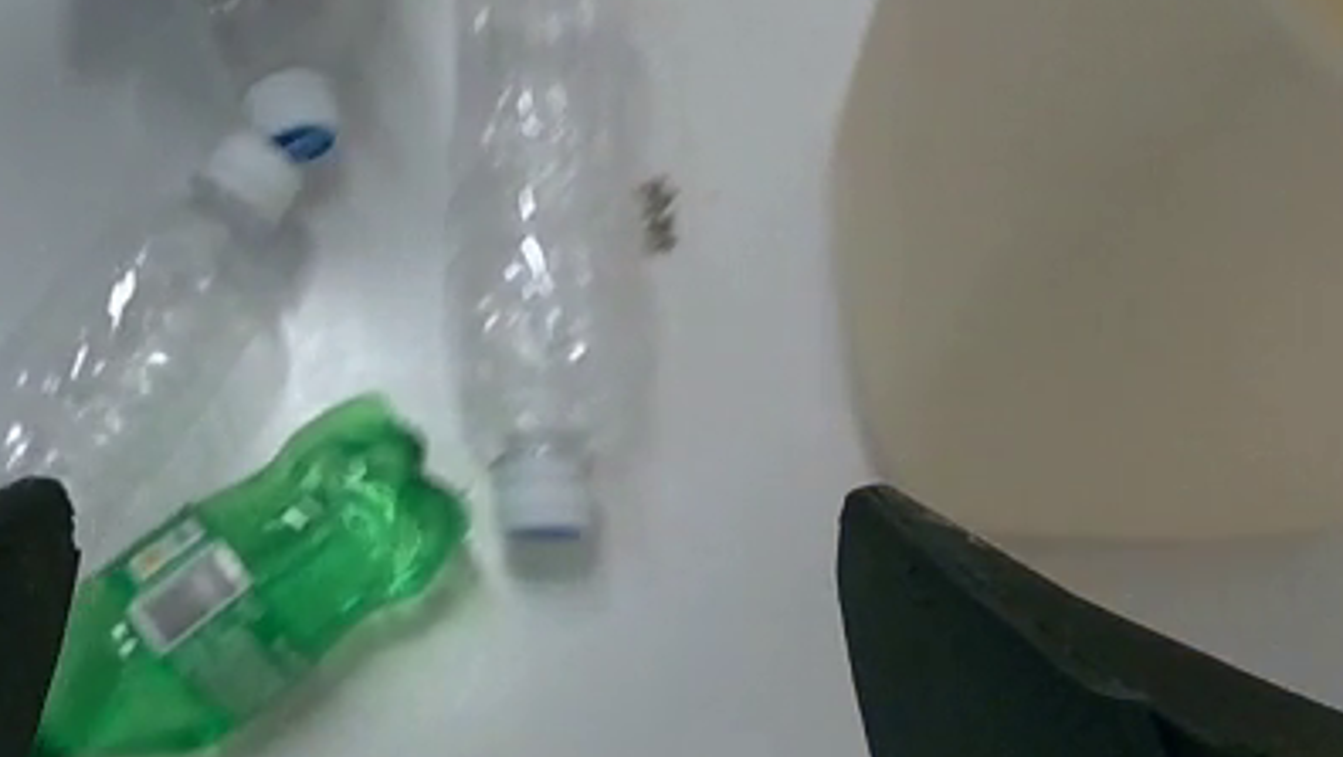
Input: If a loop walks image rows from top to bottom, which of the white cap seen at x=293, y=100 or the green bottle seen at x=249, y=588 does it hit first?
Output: the white cap
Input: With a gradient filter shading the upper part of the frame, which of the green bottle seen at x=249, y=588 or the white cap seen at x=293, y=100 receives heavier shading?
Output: the white cap
